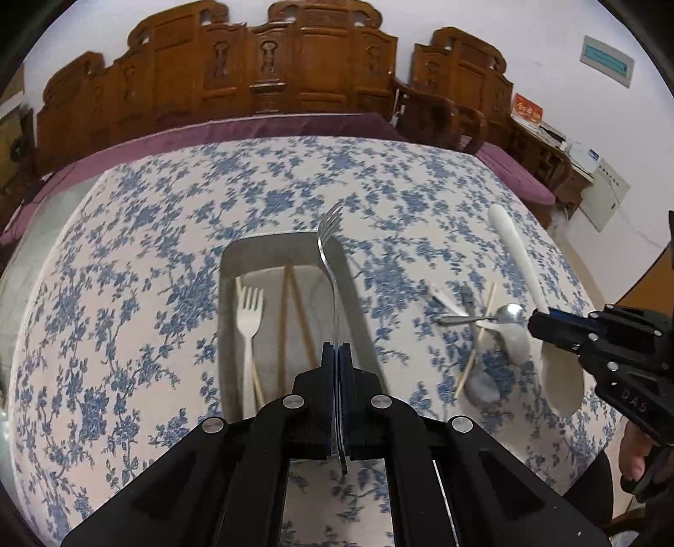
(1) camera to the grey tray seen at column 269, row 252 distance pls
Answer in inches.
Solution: 10.8 in
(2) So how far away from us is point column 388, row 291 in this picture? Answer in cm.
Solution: 30.0 cm
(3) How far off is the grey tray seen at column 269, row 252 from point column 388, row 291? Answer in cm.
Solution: 14.2 cm
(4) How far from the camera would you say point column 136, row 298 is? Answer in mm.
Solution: 249 mm
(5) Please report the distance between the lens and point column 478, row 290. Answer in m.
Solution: 0.319 m
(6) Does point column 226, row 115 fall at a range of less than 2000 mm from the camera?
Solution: yes
